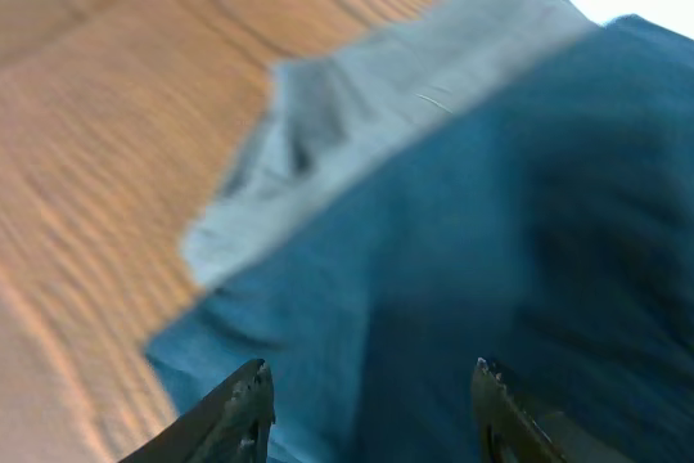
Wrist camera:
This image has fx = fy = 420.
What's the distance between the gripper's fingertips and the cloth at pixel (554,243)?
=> 11.4 centimeters.
